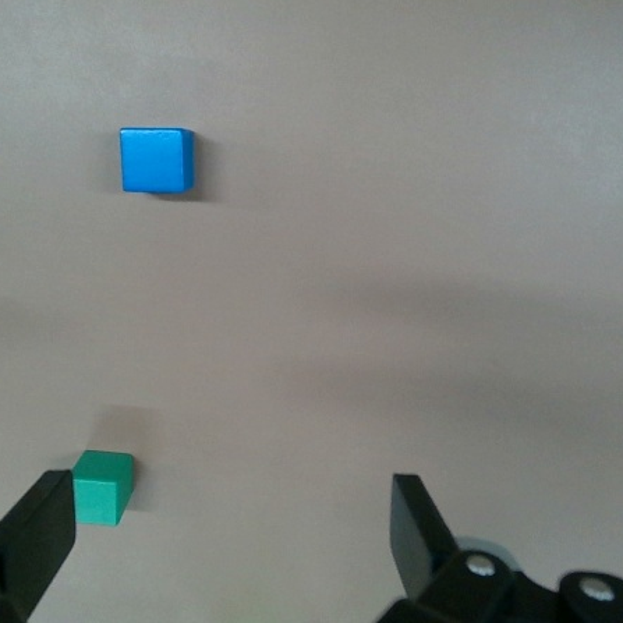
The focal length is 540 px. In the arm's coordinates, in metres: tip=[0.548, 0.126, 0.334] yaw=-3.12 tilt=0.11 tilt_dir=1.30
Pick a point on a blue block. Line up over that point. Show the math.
Blue block: at (158, 160)
Going straight down, the gripper lands at: (269, 274)
Offset right in the image ~ -0.087 m
Offset up in the image ~ 0.102 m
Image right, in the arm's axes = (cos(yaw), sin(yaw)) = (cos(-3.12), sin(-3.12)) = (-1.000, -0.022)
Image up, in the arm's axes = (-sin(yaw), cos(yaw)) = (0.022, -1.000)
Move = offset right * image right + offset up * image up = -0.087 * (-1.000, -0.022) + 0.102 * (0.022, -1.000) = (0.089, -0.100) m
Goal = tip + move = (0.548, 0.126) + (0.089, -0.100) = (0.637, 0.026) m
Length of the move = sqrt(0.089**2 + (-0.100)**2) = 0.134 m
Lined up before moving (within 0.02 m)? 0.134 >= 0.02, so no
